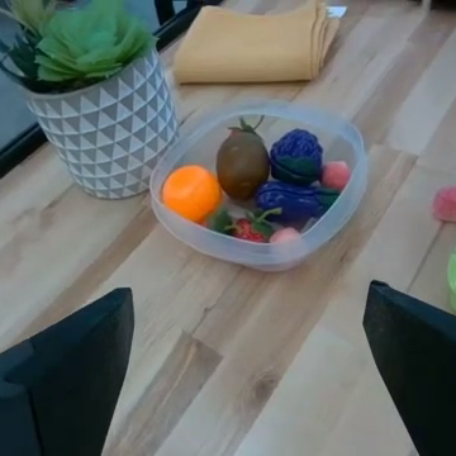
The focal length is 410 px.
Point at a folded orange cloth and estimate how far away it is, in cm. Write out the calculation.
Position in the image: (256, 46)
Edge pixels: (179, 45), (333, 40)
Size in pixels = sqrt((333 - 179)^2 + (45 - 40)^2) = 154 px
Physical size ≈ 19.8 cm
Distance = focal length * physical size / size in pixels = 410 * 19.8 / 154 = 52.7 cm
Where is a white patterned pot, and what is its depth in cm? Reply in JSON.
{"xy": [103, 103], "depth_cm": 34.6}
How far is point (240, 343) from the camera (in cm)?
31.1
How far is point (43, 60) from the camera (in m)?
0.33
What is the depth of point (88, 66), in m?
0.33
